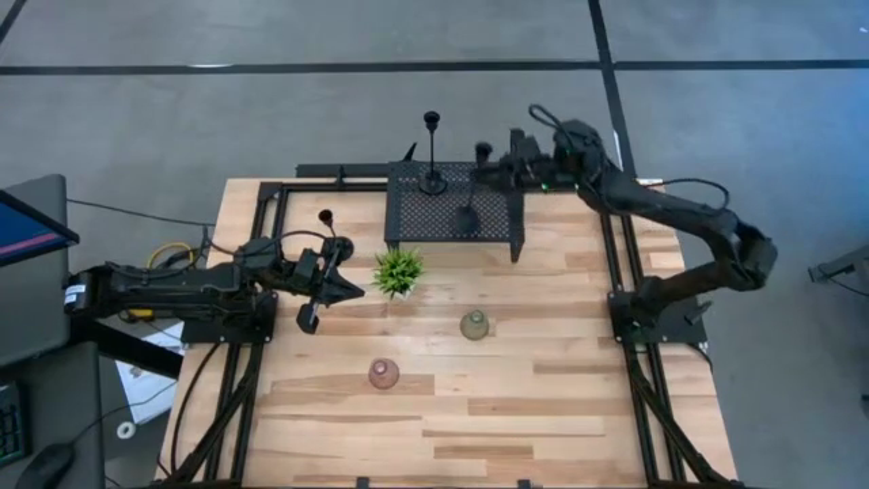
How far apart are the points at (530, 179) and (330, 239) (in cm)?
39.1
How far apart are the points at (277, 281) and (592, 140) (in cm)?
61.4
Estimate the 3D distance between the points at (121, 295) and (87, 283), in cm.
8.4
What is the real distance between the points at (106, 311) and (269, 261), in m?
0.312
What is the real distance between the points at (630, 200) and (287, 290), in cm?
63.5
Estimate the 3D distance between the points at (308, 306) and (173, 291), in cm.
25.5
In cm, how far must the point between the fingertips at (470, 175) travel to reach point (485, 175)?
3.2
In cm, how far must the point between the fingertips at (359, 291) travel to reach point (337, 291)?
4.0
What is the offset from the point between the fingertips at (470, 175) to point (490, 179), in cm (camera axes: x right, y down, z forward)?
3.7, 1.0, -1.7
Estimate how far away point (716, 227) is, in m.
0.654
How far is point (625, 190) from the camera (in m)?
0.730
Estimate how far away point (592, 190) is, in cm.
73.4
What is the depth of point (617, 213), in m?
0.753
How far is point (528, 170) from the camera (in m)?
0.732
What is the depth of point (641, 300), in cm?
90.1
